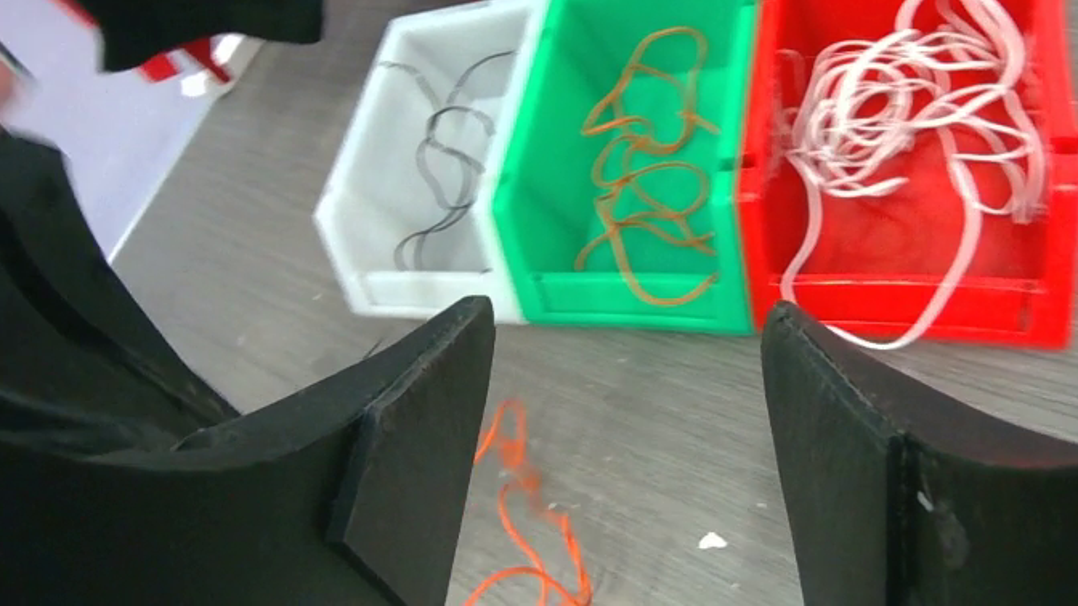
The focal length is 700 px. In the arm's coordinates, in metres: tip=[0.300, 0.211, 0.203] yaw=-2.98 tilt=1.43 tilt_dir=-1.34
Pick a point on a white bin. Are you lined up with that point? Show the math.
White bin: pixel (377, 204)
Spot straight below the gripper: (804, 476)
Gap right in the picture ≈ -0.221 m
Gap up in the picture ≈ 0.164 m
Picture right, in the arm's axes = (cos(yaw), sin(yaw)) = (cos(-2.98), sin(-2.98)) = (-0.987, -0.161)
Picture up, in the arm's axes = (-sin(yaw), cos(yaw)) = (0.161, -0.987)
Move = gap right * picture right + gap up * picture up = -0.221 * (-0.987, -0.161) + 0.164 * (0.161, -0.987) = (0.245, -0.126) m
Target = tip + move = (0.300, 0.211) + (0.245, -0.126) = (0.545, 0.085) m
Distance to move = sqrt(0.245^2 + (-0.126)^2) = 0.276 m
Lined up (within 0.02 m)? 0.276 >= 0.02, so no
